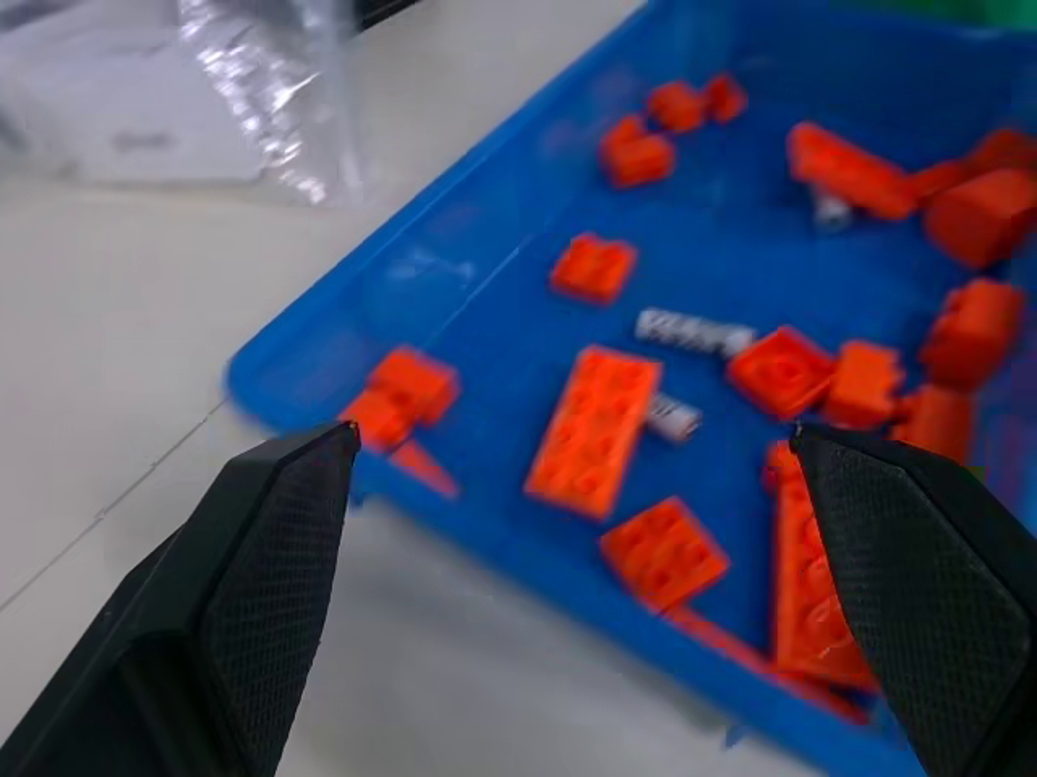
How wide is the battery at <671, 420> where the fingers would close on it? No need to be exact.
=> 2 cm.
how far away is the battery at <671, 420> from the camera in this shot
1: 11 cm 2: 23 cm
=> 2
